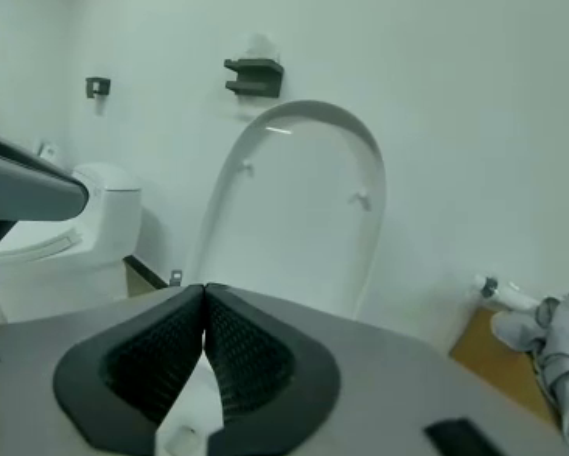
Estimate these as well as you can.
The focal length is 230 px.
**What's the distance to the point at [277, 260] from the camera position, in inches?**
Maybe 22.2 inches.

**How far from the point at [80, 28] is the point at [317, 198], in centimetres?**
About 231.3 centimetres.

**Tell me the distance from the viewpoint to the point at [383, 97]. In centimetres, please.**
Looks like 55.8 centimetres.

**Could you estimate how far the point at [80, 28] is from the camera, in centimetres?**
Looks like 95.4 centimetres.

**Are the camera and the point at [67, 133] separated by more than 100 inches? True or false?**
false

